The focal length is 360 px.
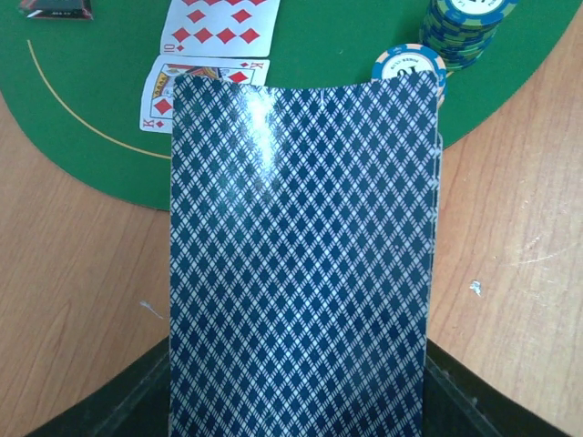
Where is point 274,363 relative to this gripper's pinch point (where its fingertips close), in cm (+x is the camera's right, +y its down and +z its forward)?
(-0.4, -0.4, -1.9)

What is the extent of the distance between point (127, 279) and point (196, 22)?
0.188 m

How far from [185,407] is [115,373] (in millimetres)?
169

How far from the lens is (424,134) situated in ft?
0.235

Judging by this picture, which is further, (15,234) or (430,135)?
(15,234)

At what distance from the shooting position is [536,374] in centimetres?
17.3

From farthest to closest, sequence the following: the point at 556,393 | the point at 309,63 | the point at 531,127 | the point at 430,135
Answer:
the point at 309,63
the point at 531,127
the point at 556,393
the point at 430,135

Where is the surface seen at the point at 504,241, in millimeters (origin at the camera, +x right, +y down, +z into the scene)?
(116, 12, 190)

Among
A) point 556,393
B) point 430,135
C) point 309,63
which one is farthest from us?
point 309,63

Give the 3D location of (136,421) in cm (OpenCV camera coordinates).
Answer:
(-2.6, 3.5, 6.1)

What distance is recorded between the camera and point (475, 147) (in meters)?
0.205

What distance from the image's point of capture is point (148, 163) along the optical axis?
24.2cm

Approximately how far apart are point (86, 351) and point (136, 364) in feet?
0.608

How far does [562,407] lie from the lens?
16.8 cm

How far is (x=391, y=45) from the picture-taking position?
0.751 ft

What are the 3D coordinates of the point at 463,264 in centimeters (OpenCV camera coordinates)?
(9.4, 2.4, 19.2)

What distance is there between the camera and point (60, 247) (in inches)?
9.51

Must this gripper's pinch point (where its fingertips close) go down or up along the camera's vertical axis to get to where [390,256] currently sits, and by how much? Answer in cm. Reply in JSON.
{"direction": "up", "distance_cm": 2.7}

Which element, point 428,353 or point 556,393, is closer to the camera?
point 428,353

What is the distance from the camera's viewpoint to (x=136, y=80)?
10.25 inches

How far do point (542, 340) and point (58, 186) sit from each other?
314mm

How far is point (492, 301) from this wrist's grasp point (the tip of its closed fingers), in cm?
13.8

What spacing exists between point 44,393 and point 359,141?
25.3 cm

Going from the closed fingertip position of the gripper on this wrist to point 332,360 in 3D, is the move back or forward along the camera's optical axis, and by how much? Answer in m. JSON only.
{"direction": "back", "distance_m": 0.020}

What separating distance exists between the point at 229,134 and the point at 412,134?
0.038m

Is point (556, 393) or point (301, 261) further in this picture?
point (556, 393)

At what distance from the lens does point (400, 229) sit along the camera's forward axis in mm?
73
